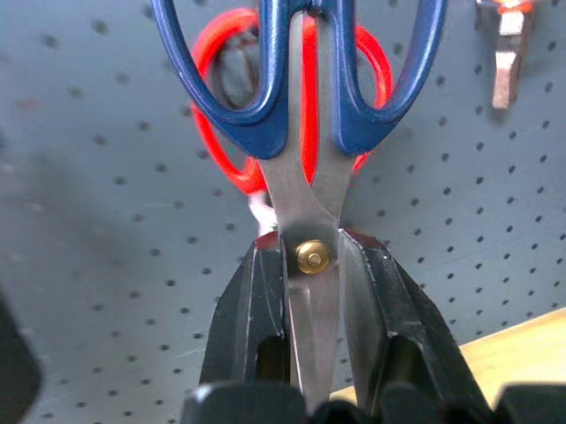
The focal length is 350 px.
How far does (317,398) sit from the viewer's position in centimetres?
12.3

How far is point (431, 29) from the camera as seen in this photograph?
8.9cm

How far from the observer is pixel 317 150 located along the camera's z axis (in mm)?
93

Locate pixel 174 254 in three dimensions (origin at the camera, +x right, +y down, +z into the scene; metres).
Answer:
(-0.068, 0.026, 0.218)

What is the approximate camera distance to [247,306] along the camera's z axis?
2.67 inches

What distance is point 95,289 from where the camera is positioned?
21.9 cm

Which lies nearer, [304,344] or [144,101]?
[304,344]

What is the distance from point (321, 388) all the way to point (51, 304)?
187mm

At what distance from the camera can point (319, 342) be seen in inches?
4.63

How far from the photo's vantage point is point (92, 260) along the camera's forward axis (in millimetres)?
211

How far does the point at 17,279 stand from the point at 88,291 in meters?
0.041

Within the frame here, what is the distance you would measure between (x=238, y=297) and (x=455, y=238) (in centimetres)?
22.4

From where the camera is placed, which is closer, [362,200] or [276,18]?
[276,18]

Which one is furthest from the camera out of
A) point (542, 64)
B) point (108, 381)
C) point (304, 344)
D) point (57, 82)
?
point (108, 381)

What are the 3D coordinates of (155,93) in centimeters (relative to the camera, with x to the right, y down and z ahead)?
(-6.6, -6.2, 17.8)

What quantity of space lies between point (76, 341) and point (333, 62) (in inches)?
9.70

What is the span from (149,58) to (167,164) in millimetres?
55

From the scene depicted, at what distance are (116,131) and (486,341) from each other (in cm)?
32.5

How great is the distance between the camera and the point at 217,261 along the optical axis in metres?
0.225

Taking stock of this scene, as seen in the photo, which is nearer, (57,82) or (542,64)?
(57,82)

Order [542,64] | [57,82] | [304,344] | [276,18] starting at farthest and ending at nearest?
[542,64] → [57,82] → [304,344] → [276,18]

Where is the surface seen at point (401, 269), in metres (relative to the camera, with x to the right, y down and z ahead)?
(0.027, 0.013, 0.080)

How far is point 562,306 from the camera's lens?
30.5 centimetres
